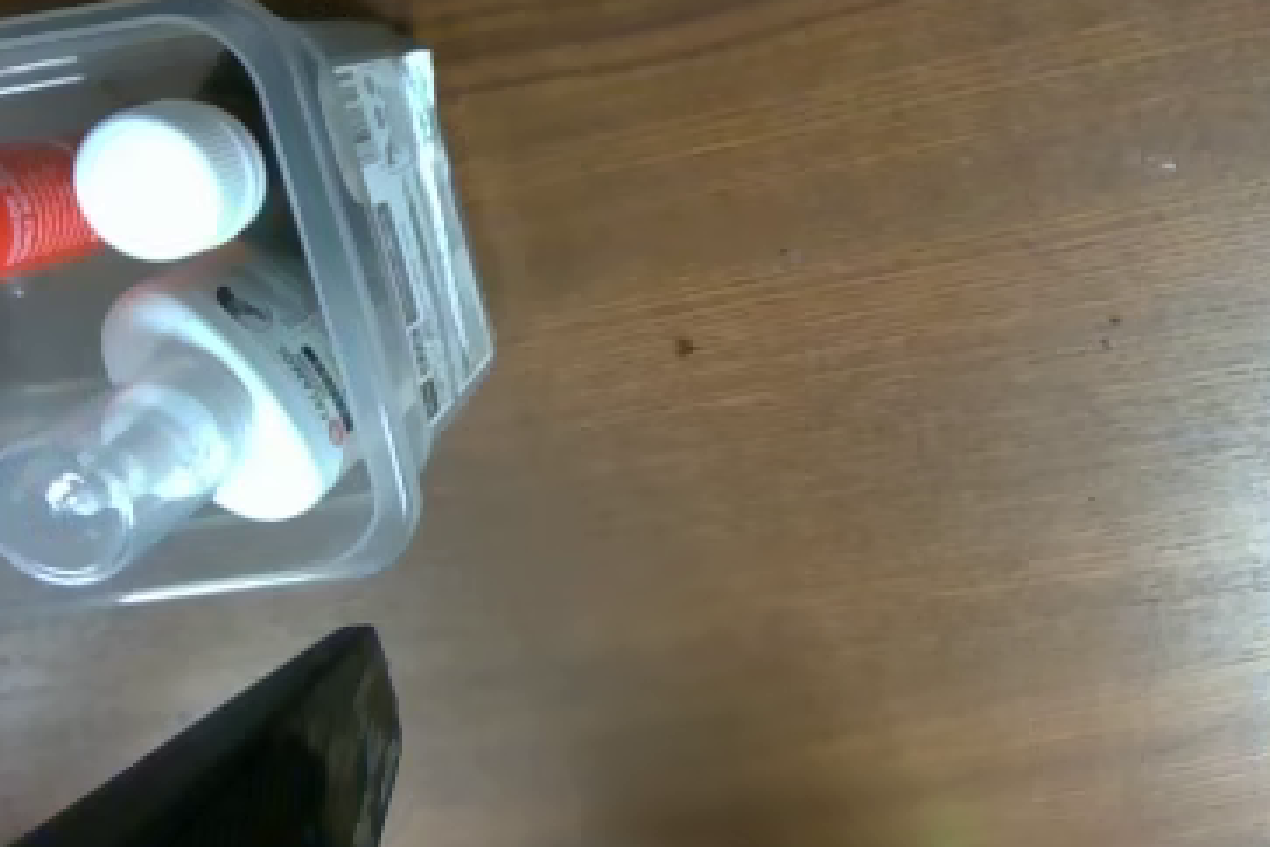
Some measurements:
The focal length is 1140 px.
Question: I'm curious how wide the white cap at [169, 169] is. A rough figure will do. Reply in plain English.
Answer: I'd put it at 3 cm.

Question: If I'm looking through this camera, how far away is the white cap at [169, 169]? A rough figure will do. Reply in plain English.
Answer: It's about 22 cm away.

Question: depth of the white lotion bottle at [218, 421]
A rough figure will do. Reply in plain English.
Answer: About 24 cm.

